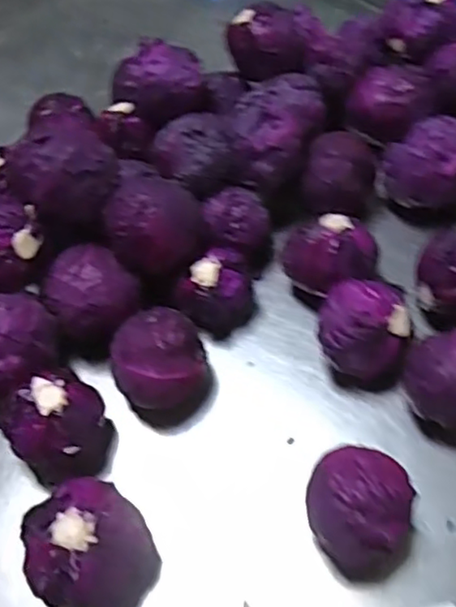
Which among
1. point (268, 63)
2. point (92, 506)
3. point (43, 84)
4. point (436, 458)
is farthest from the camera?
point (43, 84)

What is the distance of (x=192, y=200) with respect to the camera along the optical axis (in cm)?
80.4

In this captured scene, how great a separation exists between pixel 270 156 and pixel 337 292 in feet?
0.709

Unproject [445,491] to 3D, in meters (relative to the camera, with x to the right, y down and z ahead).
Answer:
(0.234, 0.202, 0.674)

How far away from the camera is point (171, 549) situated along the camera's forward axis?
27.00 inches

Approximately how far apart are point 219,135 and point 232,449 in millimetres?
393

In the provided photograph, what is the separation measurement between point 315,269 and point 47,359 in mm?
332

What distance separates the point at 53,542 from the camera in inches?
23.04

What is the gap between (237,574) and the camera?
0.656 m

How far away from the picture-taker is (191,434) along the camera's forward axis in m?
0.760

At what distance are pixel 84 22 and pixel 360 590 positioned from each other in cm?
111.5

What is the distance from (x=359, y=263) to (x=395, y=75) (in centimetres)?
32.0

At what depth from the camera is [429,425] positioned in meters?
0.720

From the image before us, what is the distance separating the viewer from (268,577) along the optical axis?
0.648 metres

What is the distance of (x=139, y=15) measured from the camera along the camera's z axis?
1239 mm

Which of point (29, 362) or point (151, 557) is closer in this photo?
point (151, 557)

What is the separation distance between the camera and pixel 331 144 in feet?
2.830

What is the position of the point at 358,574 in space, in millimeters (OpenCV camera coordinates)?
(131, 273, 634)

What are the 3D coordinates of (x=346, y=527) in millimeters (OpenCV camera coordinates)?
(109, 207, 585)

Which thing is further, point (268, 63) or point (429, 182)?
point (268, 63)

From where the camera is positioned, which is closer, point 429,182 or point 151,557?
point 151,557

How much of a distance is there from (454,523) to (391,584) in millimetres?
94

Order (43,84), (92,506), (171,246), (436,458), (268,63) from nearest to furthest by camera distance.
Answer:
1. (92,506)
2. (436,458)
3. (171,246)
4. (268,63)
5. (43,84)
